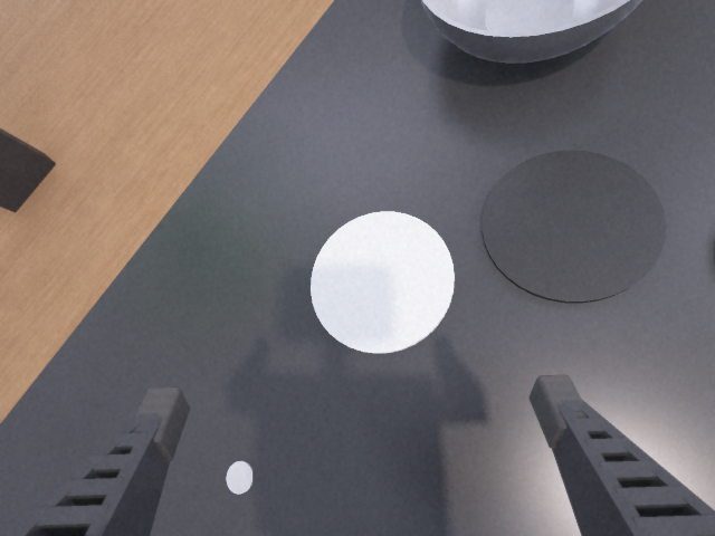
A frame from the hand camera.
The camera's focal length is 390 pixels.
**What is the distance that the fingertips are from the coin at (239, 477)?
A: 180 mm
B: 382 mm
C: 40 mm
D: 85 mm**
A

**What direction, left or right, puts the gripper in line with the spot at (267, 338)?
A: left
B: right**
A

**Which is closest to the pincers, the coaster at (382, 283) or the spot at (659, 37)?
A: the spot at (659, 37)
B: the coaster at (382, 283)**
B

**Is the spot at (267, 338) still farther away than 60 mm along the line the tool tip is pointing?
A: Yes
B: No**
A

**From fingertips to the spot at (421, 217), what's the distance?
A: 121 mm
B: 175 mm
C: 83 mm
D: 254 mm**
B

